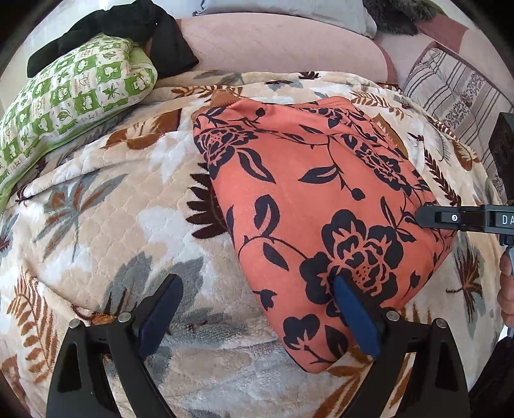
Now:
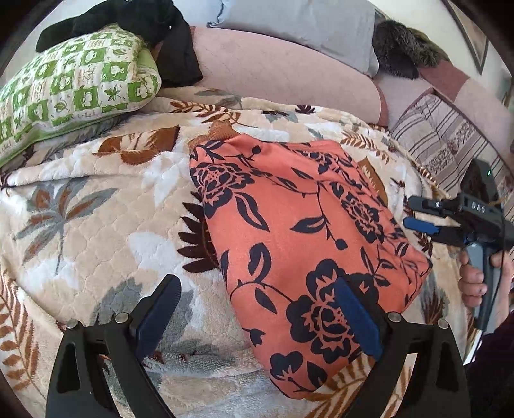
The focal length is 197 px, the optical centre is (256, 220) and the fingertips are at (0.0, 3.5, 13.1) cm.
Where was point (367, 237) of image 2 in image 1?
[390, 184]
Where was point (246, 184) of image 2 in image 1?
[249, 140]
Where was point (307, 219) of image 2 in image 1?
[317, 169]
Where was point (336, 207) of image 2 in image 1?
[350, 157]
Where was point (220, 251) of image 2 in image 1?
[225, 208]
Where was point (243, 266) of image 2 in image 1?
[248, 220]
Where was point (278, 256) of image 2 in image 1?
[287, 208]
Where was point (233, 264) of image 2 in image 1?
[238, 220]
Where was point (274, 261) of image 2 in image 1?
[282, 213]
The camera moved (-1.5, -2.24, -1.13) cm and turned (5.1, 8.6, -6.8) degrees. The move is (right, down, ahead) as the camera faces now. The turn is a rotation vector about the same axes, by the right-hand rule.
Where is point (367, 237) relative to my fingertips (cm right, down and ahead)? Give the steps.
Match in image 1: (390, 184)
Lens distortion: too large to triangulate
Depth ≈ 17.2 cm
Right of the camera ≈ 11.0 cm
Down from the camera ≈ 1.6 cm
From the fingertips = (right, down, depth) - fingertips = (11.0, 1.6, 17.2) - (0.0, 3.5, 13.1) = (11.0, -1.9, 4.1) cm
Between the fingers? no
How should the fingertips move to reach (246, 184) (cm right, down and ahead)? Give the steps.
Match in image 1: (249, 140)
Lens distortion: too large to triangulate
Depth ≈ 16.3 cm
Right of the camera = (x - centre x) · depth / focal length = (246 - 256) · 16.3 / 197 = -0.8 cm
Down from the camera = (y - centre y) · depth / focal length = (184 - 220) · 16.3 / 197 = -3.0 cm
From the fingertips = (right, down, depth) - fingertips = (-0.8, -3.0, 16.3) - (0.0, 3.5, 13.1) = (-0.8, -6.5, 3.2) cm
Between the fingers? no
